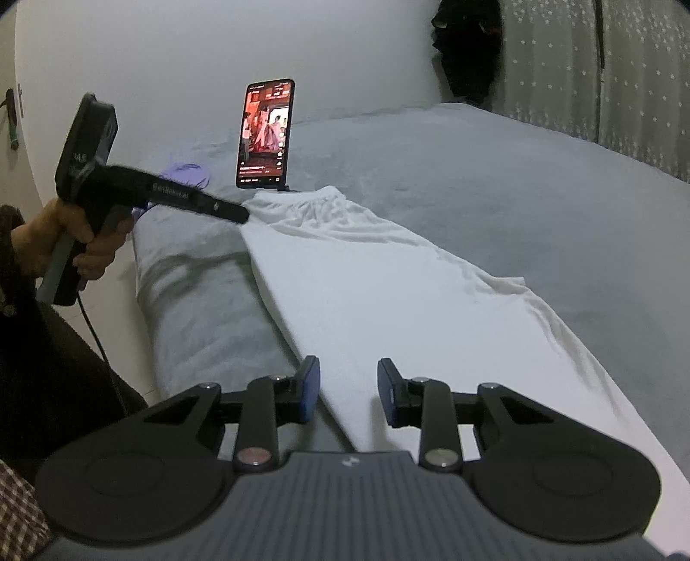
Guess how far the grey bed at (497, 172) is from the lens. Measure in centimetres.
55.1
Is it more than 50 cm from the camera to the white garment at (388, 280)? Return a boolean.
False
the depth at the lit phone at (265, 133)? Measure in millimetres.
406
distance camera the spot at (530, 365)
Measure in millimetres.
191
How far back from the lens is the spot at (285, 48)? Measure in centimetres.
142.0
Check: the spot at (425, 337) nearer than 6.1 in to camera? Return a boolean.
False
